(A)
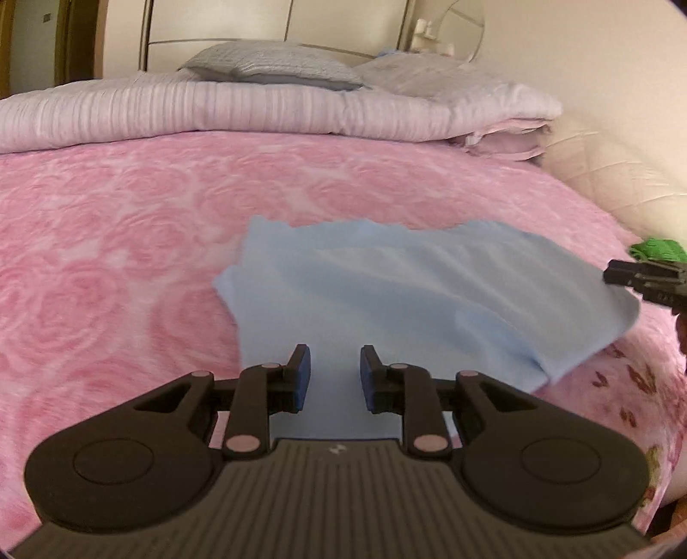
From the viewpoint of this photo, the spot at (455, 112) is 75 centimetres away.
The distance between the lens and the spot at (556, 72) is 93 centimetres.
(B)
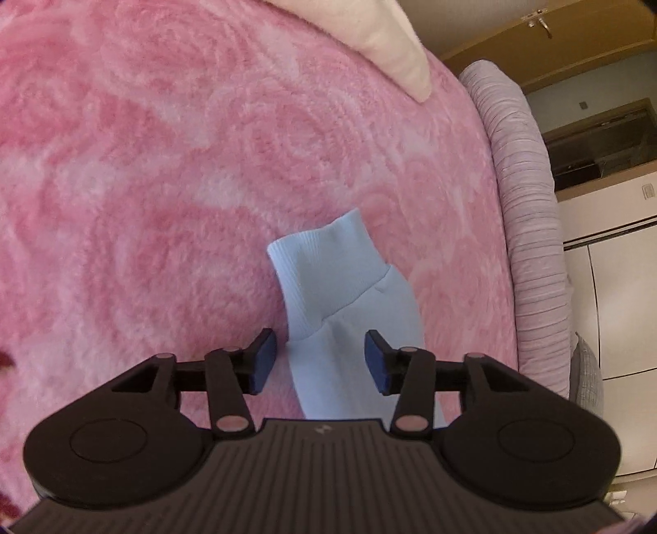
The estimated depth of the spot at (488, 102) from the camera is 55 centimetres.
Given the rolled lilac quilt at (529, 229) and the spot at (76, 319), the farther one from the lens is the rolled lilac quilt at (529, 229).
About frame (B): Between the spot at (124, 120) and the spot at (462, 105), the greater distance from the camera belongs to the spot at (462, 105).
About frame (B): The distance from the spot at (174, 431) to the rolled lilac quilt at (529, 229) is 61 centimetres.
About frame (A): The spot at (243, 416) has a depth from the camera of 7 centimetres.
